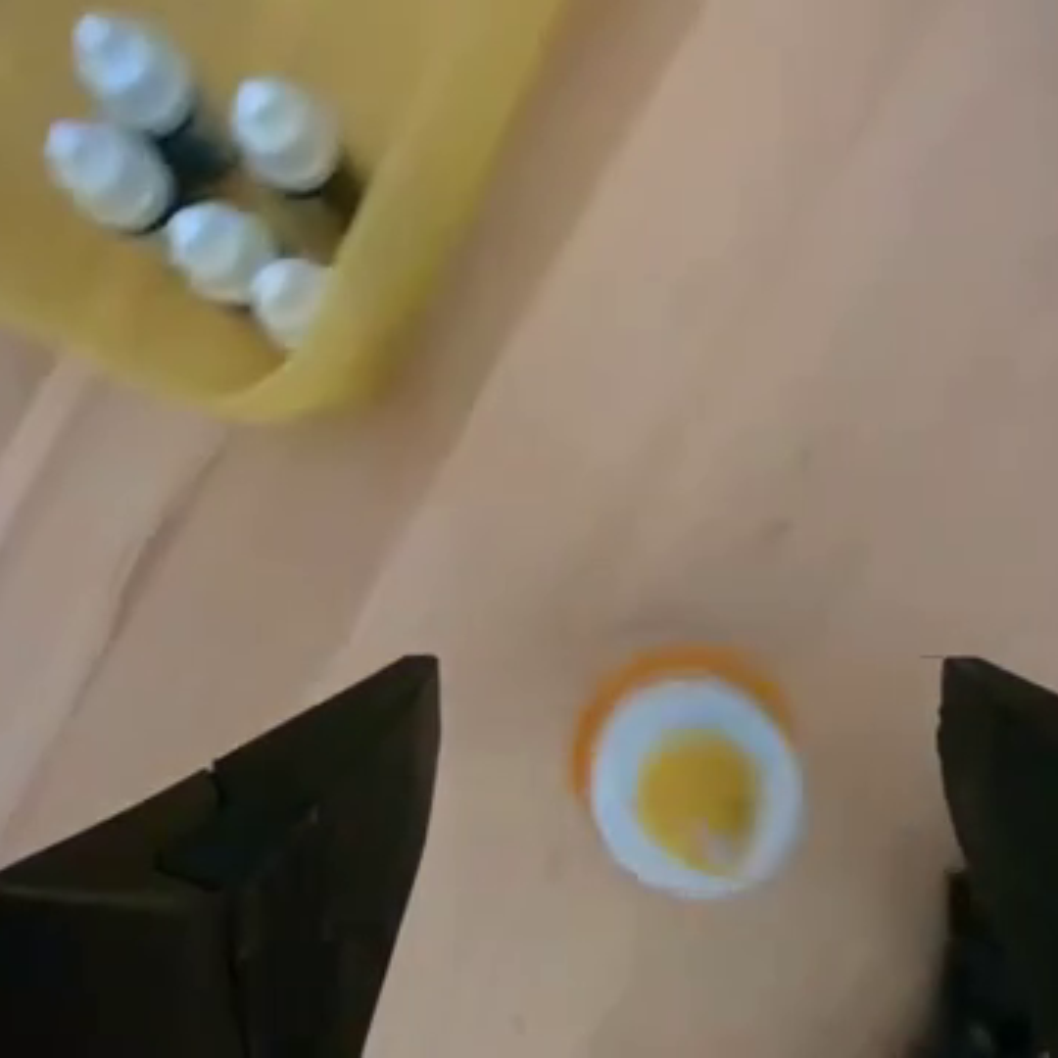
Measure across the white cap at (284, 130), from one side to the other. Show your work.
Real size ≈ 1.9 cm
Opposite edges: (251, 164), (315, 100)
Apparent size = √((315 − 251)² + (164 − 100)²) = 91 px
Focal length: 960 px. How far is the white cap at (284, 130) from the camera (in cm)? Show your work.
Depth = focal length × real size ÷ apparent size = 960 × 1.9 ÷ 91 = 20.0 cm
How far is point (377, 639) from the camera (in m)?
0.224
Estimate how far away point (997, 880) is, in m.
0.085
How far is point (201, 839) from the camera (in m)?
0.064
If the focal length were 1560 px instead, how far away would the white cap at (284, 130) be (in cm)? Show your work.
Depth = focal length × real size ÷ apparent size = 1560 × 1.9 ÷ 91 = 32.6 cm
